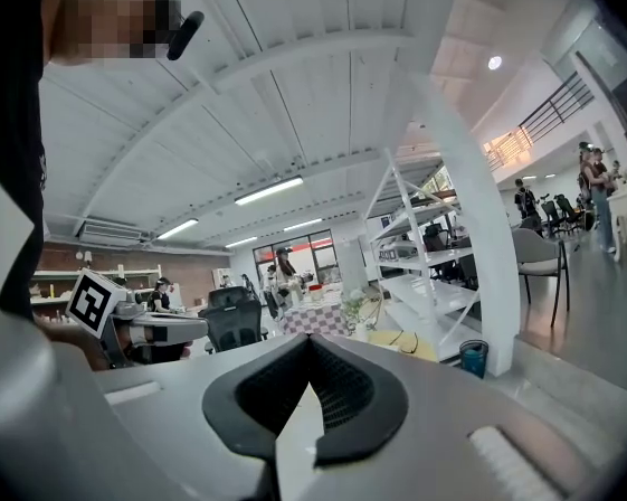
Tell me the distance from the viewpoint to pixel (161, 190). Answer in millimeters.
About 2089 millimeters from the camera.
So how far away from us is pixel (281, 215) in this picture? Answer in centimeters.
Pixel (281, 215) sits about 468.6 centimeters away.
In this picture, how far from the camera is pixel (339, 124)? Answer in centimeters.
Around 190.1 centimeters.
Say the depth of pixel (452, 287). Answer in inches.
Depth: 59.5 inches.
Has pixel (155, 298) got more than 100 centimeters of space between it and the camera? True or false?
True
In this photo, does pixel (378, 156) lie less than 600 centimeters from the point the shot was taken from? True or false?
True
